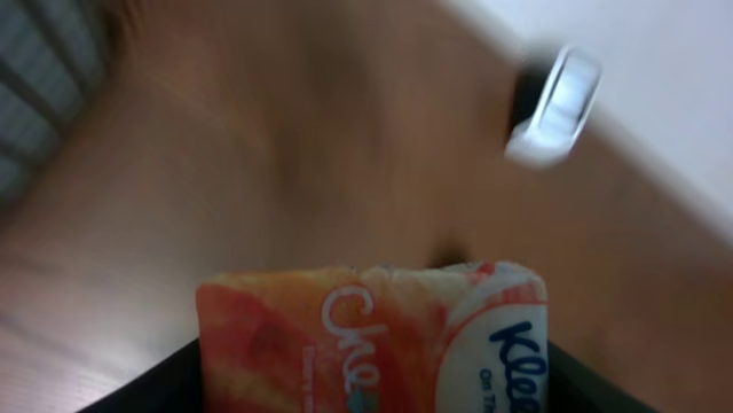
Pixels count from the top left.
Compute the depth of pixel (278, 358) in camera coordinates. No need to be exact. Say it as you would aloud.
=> Seven centimetres.
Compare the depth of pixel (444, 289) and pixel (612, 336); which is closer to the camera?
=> Pixel (444, 289).
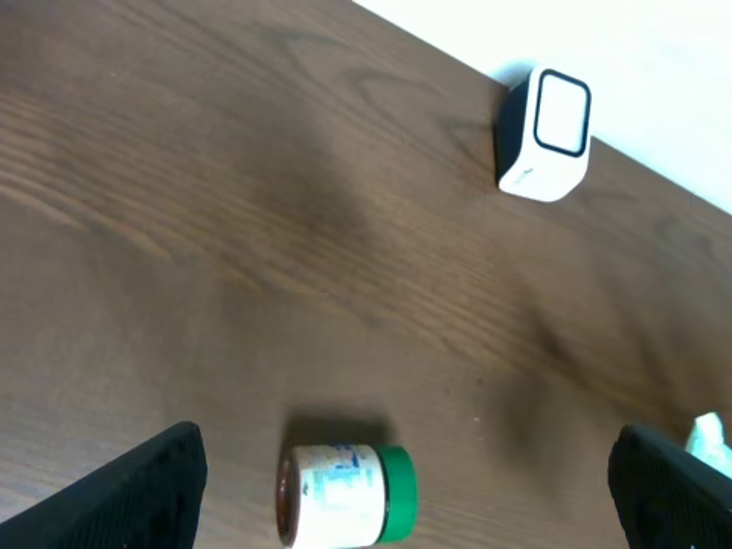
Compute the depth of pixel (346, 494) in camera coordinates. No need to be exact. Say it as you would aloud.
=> Thirty-two centimetres.
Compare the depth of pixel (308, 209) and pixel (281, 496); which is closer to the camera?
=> Pixel (281, 496).
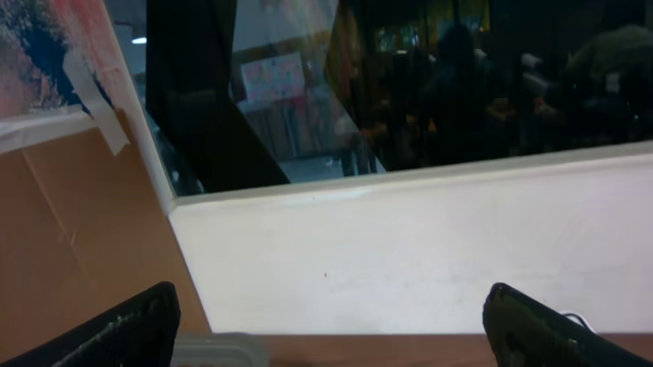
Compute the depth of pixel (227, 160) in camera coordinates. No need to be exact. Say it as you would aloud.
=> Eighty centimetres.
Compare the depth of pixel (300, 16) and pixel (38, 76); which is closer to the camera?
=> Pixel (38, 76).
